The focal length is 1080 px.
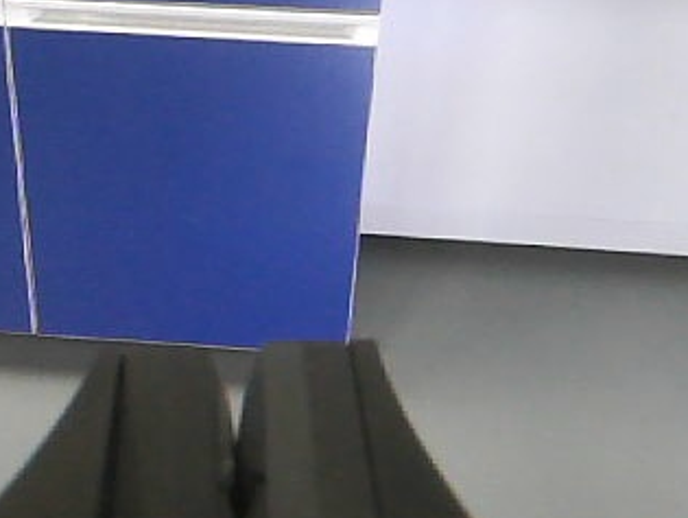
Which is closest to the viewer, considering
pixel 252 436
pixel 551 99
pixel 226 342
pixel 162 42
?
pixel 252 436

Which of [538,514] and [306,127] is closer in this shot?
[306,127]

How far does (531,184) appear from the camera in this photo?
158.9 cm

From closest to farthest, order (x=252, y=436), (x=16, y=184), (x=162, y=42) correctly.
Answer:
(x=252, y=436), (x=162, y=42), (x=16, y=184)

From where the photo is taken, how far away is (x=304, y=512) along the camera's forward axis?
0.089 metres

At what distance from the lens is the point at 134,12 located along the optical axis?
106.9 centimetres

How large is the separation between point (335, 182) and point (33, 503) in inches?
43.71

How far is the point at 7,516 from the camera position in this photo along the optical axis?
83mm

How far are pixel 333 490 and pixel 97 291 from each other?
1.224 m

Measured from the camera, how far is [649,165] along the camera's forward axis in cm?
156.5

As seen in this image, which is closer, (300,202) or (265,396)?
(265,396)

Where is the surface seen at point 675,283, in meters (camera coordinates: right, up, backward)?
(0.469, -0.030, -1.612)

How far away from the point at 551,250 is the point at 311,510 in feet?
5.221

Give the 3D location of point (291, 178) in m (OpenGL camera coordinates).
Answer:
(-0.057, 0.089, -1.186)

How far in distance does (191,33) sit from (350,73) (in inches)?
6.71

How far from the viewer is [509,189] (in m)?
1.595

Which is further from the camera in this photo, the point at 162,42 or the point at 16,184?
the point at 16,184

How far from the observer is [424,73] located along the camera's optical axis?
58.64 inches

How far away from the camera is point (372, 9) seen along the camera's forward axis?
107.4 cm

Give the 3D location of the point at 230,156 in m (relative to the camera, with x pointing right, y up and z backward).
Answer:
(-0.123, 0.112, -1.170)

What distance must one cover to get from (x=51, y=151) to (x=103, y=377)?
110.9 cm

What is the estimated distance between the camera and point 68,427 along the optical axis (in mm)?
96

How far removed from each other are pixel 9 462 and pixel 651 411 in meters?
0.778
